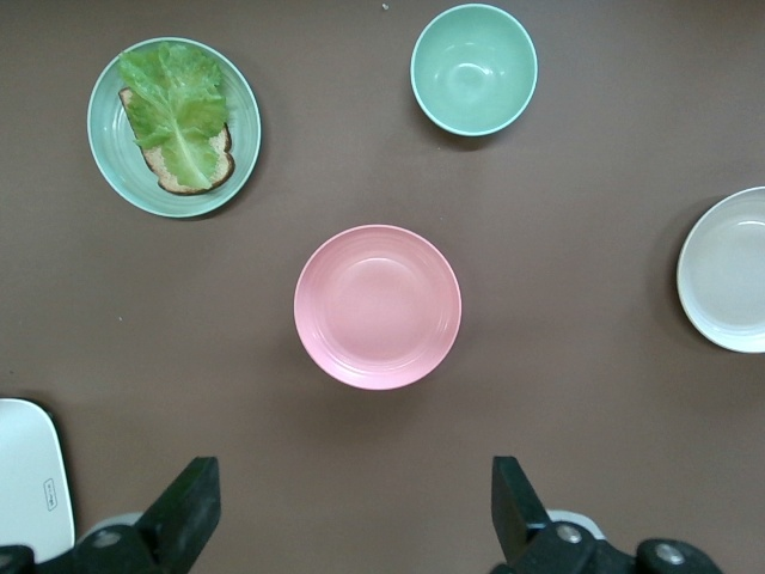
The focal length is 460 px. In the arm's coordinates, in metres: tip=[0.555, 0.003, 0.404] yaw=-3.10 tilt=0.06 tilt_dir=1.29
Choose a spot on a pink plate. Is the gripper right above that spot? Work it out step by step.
Pink plate: pixel (378, 305)
Where the gripper would land: (384, 294)
Error right in the image ≈ -0.008 m
Error up in the image ≈ -0.014 m
Image right, in the arm's axes = (cos(yaw), sin(yaw)) = (cos(-3.10), sin(-3.10)) = (-0.999, -0.042)
Image up, in the arm's axes = (-sin(yaw), cos(yaw)) = (0.042, -0.999)
Move = error right × image right + error up × image up = -0.008 × (-0.999, -0.042) + (-0.014) × (0.042, -0.999) = (0.007, 0.014) m
Goal = tip + move = (0.555, 0.003) + (0.007, 0.014) = (0.562, 0.017) m
Distance to move = √(0.007² + 0.014²) = 0.016 m
Lined up (within 0.02 m)? 0.016 < 0.02, so yes
